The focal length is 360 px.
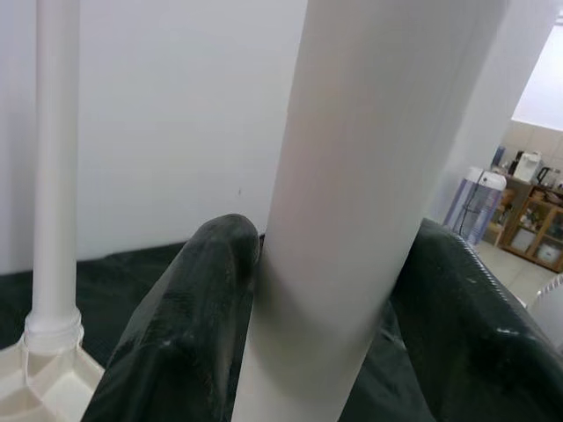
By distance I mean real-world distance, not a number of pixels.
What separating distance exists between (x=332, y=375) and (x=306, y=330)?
0.016 metres

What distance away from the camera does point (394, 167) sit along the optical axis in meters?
0.064

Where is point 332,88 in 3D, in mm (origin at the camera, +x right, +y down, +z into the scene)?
(8, -21, 62)

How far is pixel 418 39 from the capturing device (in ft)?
0.188

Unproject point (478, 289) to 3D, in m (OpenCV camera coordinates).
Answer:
(0.034, 0.014, 0.061)

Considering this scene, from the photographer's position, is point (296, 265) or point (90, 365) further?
point (90, 365)

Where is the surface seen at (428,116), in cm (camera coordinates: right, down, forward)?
(2.5, -1.6, 6.1)

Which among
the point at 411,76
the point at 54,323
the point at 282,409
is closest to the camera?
the point at 411,76

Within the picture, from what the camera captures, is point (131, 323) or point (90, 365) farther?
point (90, 365)

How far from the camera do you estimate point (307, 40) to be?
0.065 metres

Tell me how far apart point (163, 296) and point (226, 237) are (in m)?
0.022

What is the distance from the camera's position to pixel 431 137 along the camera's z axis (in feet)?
0.206

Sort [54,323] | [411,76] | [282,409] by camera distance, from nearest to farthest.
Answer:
[411,76], [282,409], [54,323]

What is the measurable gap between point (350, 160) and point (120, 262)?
1.847 feet

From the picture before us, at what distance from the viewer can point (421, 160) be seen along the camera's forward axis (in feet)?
0.210

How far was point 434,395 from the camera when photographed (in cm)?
6.6

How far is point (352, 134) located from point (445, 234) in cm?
3.3

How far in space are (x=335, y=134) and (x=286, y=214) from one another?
0.062 ft

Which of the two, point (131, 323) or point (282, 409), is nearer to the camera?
point (131, 323)

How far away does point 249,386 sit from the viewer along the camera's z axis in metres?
0.094

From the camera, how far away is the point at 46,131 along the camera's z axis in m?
0.257

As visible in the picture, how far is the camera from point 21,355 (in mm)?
327

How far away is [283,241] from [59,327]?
0.984 feet
